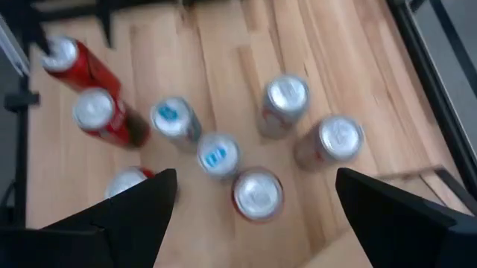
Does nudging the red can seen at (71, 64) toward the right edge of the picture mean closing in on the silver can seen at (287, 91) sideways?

yes

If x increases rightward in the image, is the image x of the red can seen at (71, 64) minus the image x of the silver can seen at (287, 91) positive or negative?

negative

